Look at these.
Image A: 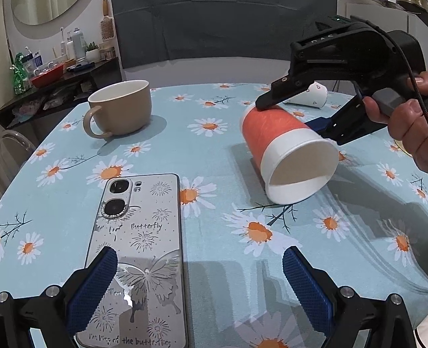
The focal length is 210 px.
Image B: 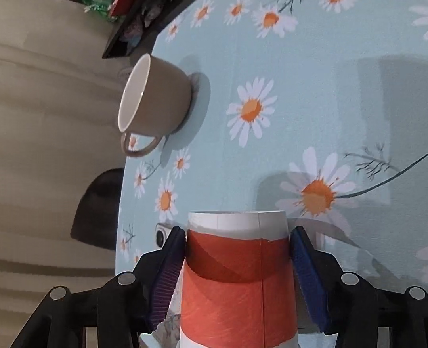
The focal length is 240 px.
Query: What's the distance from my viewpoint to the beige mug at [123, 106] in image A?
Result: 0.25 metres
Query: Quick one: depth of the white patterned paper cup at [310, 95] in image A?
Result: 0.37 metres
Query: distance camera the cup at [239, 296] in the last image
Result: 0.10 metres
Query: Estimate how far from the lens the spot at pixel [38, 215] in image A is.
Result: 0.17 metres
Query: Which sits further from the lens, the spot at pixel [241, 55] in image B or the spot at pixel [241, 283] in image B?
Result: the spot at pixel [241, 55] in image B
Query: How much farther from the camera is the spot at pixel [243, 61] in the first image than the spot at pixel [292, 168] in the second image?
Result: 0.77 metres
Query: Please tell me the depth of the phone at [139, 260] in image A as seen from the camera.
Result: 0.13 metres
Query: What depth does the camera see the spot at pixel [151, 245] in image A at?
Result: 0.14 metres
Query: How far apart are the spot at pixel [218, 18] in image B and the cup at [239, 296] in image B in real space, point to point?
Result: 0.32 metres
